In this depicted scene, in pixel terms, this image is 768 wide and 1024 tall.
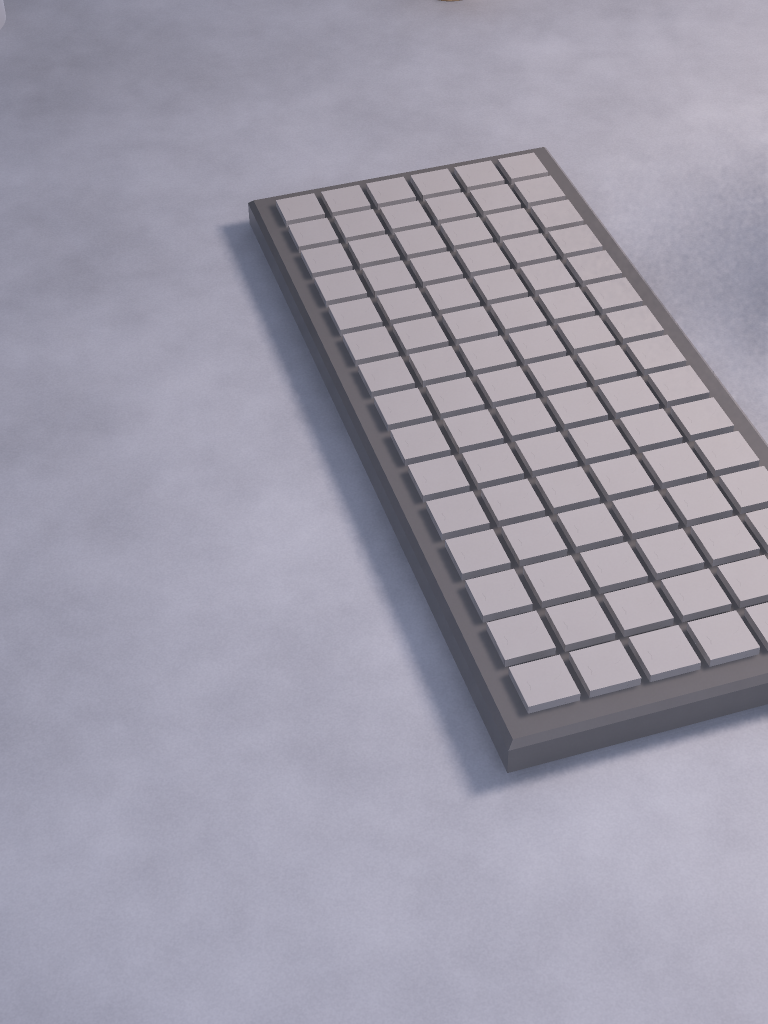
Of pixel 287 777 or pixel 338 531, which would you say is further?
pixel 338 531

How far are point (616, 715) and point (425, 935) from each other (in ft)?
0.28

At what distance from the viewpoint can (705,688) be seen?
49.7 centimetres

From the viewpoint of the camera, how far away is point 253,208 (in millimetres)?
691

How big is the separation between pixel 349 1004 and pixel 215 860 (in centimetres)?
5.9

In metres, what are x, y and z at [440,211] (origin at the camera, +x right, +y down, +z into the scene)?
(0.022, -0.119, 0.680)

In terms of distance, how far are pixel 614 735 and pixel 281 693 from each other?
101mm

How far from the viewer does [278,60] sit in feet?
2.65

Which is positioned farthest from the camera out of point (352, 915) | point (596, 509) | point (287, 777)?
point (596, 509)

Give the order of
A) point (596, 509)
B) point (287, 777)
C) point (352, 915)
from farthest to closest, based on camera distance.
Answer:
point (596, 509) → point (287, 777) → point (352, 915)

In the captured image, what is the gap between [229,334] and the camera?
0.65 metres

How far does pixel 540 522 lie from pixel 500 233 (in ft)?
0.54

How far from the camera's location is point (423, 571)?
53.7cm

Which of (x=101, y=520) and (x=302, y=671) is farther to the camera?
(x=101, y=520)

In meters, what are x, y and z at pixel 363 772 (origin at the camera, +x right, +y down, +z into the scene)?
(-0.006, 0.075, 0.494)

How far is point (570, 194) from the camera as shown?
0.69 m

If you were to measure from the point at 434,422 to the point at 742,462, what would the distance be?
0.10 metres

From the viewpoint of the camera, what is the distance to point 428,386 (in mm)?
598

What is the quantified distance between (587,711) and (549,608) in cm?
3.9

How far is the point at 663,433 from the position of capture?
577mm

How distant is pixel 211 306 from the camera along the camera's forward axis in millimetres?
664

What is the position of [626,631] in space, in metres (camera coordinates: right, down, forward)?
(0.072, 0.036, 0.511)
